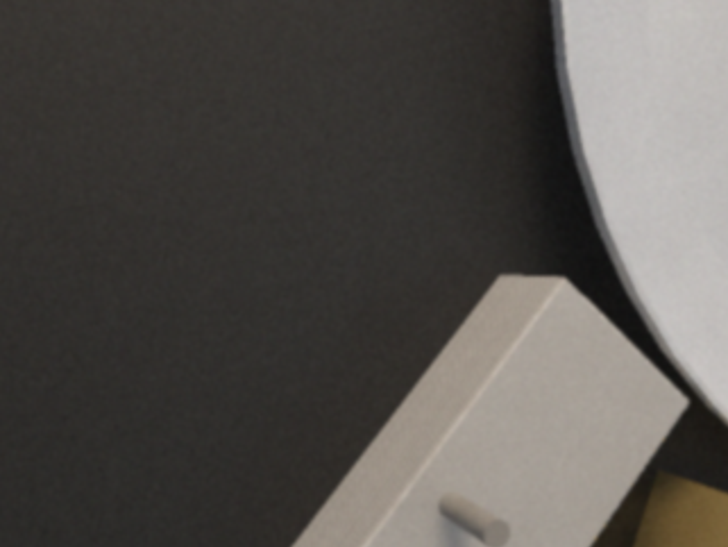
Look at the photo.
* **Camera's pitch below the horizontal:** 72 deg
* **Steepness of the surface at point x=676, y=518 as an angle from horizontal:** 90 deg
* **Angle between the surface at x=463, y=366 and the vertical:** 0 deg
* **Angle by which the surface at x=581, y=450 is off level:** 0 deg
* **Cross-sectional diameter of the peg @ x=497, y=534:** 0.005 meters
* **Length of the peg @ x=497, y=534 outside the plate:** 0.021 meters
